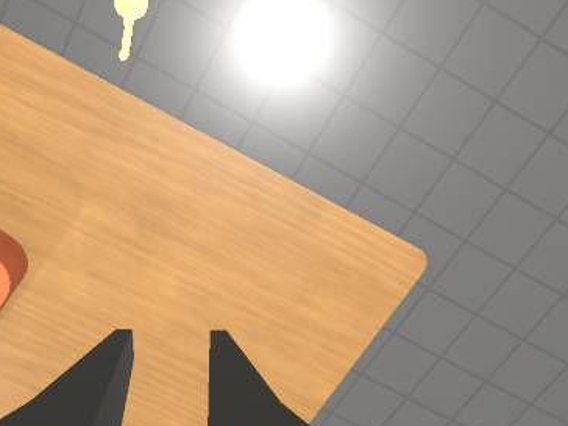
gap fingertips the key at pixel [130, 11]	25 centimeters.
shift to point the gripper at the surface at [362, 369]	Right by 12 centimeters, down by 17 centimeters.
lateral correction for the surface at [557, 345]	Right by 26 centimeters.
fingertip plane to the surface at [362, 369]	24 centimeters.
Gripper-view vertical move to the surface at [557, 345]	Down.
